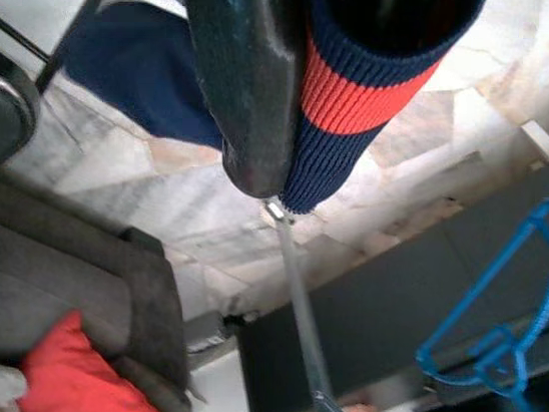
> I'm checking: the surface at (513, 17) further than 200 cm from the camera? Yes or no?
No
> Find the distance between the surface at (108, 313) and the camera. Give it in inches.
32.8 in
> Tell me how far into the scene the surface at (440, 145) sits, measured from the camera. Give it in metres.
1.134 m
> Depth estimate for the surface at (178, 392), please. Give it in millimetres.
873 mm
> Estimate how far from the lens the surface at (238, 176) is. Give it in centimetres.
8.8 cm
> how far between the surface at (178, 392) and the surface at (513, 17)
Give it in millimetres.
1118 mm
